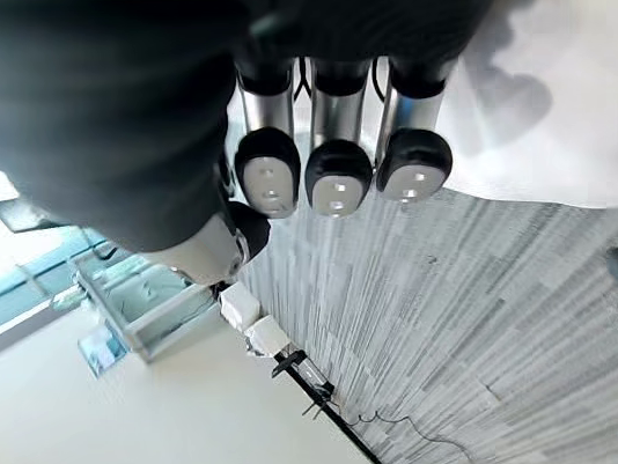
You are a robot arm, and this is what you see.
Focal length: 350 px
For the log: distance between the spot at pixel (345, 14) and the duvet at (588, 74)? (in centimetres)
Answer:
18.1
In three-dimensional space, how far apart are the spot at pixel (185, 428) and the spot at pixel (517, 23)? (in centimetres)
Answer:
243.1
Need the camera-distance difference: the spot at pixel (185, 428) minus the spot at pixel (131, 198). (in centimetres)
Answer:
195.1
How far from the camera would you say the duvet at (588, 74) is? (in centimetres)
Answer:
18.3
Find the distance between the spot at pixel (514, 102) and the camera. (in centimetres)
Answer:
21.2
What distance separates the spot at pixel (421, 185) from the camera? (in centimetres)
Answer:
10.7
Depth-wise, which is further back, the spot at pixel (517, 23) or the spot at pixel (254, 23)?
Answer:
spot at pixel (517, 23)
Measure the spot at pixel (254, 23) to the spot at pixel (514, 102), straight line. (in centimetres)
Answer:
19.1
